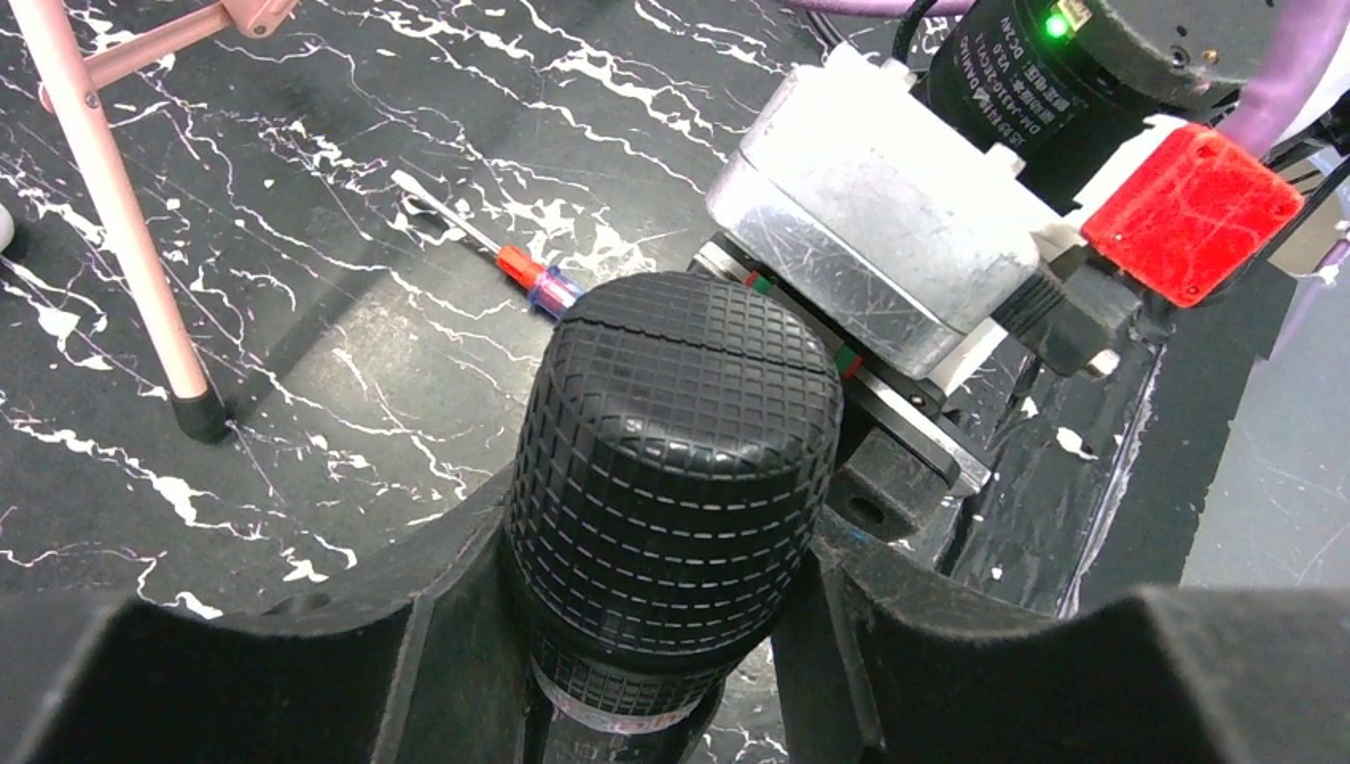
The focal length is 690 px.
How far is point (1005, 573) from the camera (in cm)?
37.0
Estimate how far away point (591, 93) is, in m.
0.406
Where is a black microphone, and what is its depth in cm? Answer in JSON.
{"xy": [686, 398], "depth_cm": 8.5}
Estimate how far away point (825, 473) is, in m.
0.091
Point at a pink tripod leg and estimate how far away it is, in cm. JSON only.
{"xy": [199, 417], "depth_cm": 32.0}
